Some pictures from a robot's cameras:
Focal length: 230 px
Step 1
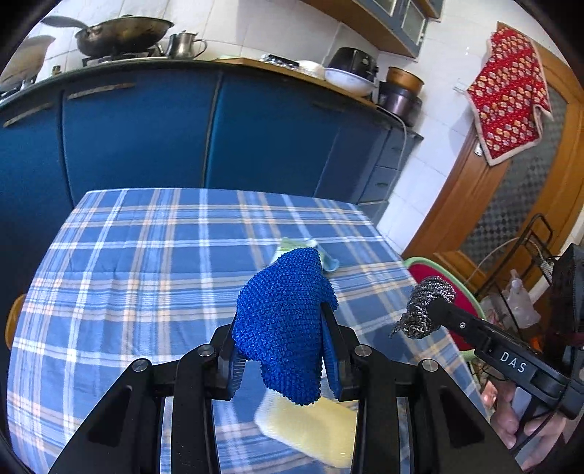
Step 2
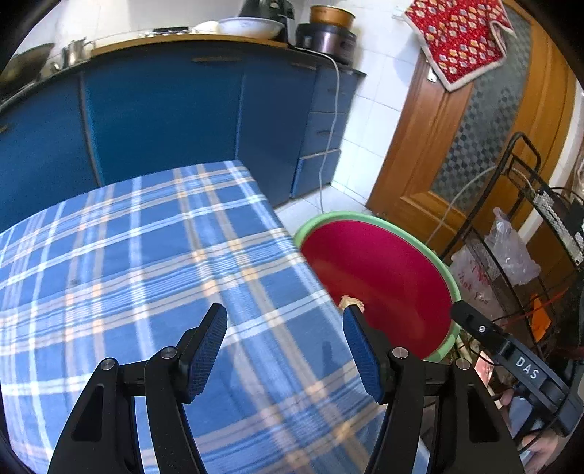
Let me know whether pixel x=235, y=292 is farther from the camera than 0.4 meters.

No

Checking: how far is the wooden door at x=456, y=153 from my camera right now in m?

0.782

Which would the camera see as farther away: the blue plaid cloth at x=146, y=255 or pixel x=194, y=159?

pixel x=194, y=159

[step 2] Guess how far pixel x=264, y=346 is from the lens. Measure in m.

0.157

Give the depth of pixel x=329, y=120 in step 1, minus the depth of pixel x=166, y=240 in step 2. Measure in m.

0.456

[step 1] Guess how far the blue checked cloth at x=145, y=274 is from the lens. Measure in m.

0.204

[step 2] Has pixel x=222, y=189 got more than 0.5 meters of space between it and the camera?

No

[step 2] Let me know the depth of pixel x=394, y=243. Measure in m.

0.342

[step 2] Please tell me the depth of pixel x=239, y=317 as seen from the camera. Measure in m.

0.171

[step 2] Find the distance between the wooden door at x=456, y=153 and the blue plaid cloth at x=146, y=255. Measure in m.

1.217

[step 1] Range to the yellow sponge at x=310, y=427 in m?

0.139

